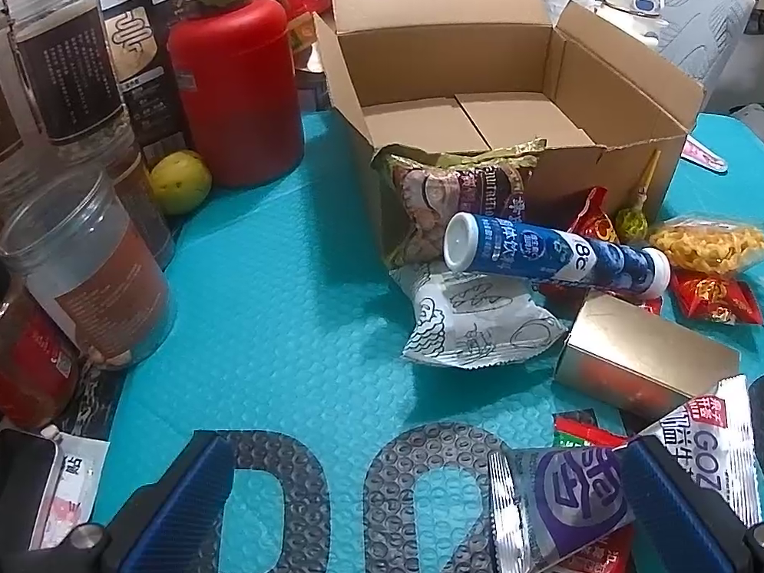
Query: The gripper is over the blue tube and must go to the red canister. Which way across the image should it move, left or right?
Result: Left
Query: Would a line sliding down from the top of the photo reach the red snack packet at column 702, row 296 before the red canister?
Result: No
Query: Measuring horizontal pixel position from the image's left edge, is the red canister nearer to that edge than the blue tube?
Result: Yes
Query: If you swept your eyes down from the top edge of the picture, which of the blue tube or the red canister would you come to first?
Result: The red canister
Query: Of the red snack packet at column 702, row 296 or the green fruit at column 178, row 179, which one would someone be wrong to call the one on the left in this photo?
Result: The red snack packet
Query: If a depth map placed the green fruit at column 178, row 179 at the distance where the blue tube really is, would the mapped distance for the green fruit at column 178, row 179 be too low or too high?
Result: Too low
